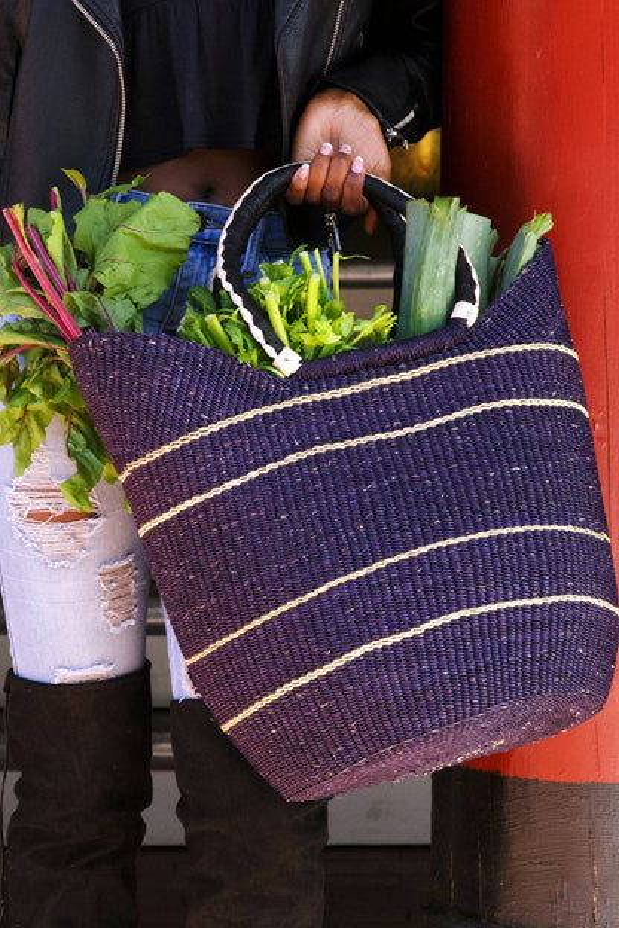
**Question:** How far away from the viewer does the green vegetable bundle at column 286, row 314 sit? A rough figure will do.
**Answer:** About 1.7 meters from the camera.

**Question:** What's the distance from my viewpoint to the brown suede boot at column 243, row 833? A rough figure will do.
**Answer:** 1.8 meters, roughly.

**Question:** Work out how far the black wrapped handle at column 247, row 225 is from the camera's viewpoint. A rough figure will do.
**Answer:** The black wrapped handle at column 247, row 225 sits about 1.7 meters away.

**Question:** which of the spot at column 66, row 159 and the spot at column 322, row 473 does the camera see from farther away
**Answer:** The spot at column 66, row 159 is more distant.

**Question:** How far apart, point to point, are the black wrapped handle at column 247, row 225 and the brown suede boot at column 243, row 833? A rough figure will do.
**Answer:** Straight line: 0.6 meters.

